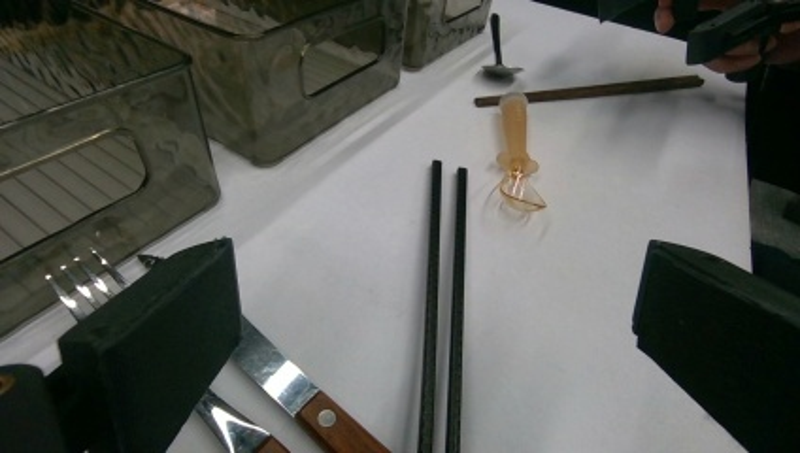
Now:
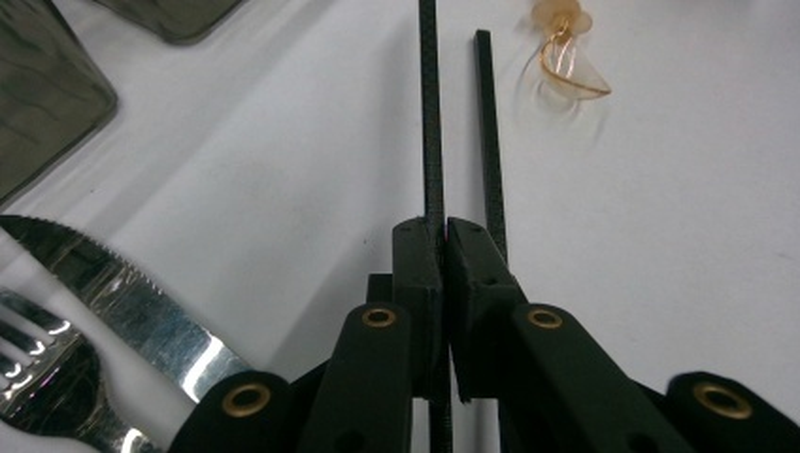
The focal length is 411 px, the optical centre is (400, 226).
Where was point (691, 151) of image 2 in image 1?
[612, 251]
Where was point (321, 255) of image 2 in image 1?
[339, 297]
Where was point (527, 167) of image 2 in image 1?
[489, 253]
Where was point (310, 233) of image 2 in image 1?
[333, 283]
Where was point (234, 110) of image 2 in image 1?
[292, 206]
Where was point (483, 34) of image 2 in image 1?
[462, 170]
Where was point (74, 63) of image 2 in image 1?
[206, 170]
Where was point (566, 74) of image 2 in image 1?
[519, 196]
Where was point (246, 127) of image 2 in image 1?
[298, 216]
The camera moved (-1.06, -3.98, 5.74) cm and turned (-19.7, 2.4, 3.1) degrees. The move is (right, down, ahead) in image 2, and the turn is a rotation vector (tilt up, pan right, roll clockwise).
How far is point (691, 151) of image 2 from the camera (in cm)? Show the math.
Match in image 1: (612, 251)
Lens distortion: small
With the camera's turn undone = (612, 251) rotated by (19.7, -2.4, -3.1) degrees = (596, 96)
Parallax in x = 596 - 691 = -95 px
Pixels from centre = 596 - 400 = 196 px
Depth = (focal length * move right - pixels from centre * move ahead) / parallax = (411 * (-1.06) - 196 * 5.74) / (-95) = (-435.66 - 1125.04) / (-95) = -1560.7 / (-95) = 16.4 cm
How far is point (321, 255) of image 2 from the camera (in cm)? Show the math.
Match in image 1: (339, 297)
Lens distortion: small
With the camera's turn undone = (339, 297) rotated by (19.7, -2.4, -3.1) degrees = (321, 158)
Parallax in y = 158 - 255 = -97 px
Pixels from centre = 158 - 226 = -68 px
Depth = (focal length * move down - pixels from centre * move ahead) / parallax = (411 * (-3.98) - (-68) * 5.74) / (-97) = (-1635.78 - (-390.32)) / (-97) = -1245.46 / (-97) = 12.8 cm
